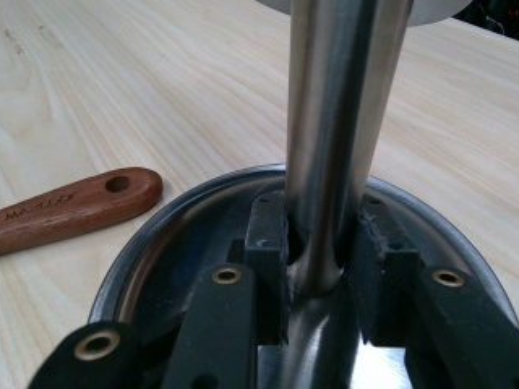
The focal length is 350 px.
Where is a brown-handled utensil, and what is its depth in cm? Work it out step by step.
Pixel: (99, 201)
Edges: (41, 195), (54, 240)
Size in the image = √((54 − 41)² + (240 − 195)²) = 47 px
Physical size ≈ 1.9 cm
Distance from the camera = focal length × physical size / size in the image = 350 × 1.9 / 47 = 14.1 cm
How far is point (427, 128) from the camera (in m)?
0.21
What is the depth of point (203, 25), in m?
0.30
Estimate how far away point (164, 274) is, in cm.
12.6
